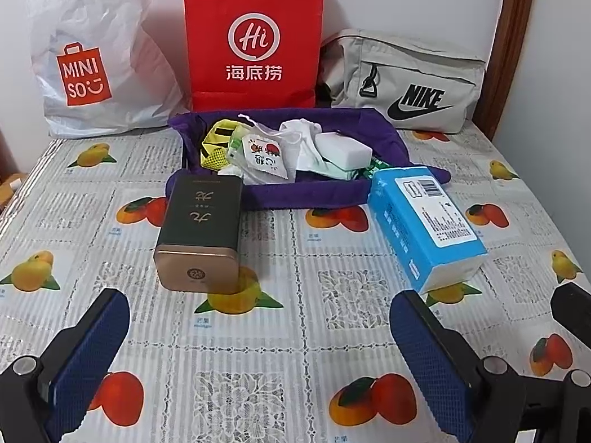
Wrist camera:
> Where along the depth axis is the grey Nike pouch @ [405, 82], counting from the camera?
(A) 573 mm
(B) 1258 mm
A
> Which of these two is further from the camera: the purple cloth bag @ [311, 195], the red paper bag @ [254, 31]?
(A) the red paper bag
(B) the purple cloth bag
A
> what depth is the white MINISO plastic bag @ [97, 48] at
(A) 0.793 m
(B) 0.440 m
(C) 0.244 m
B
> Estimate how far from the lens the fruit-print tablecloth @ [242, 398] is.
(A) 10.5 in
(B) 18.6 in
A
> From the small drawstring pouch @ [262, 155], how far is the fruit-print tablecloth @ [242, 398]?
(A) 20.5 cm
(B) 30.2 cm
B
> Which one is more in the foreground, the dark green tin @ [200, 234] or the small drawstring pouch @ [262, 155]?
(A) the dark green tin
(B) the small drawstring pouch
A
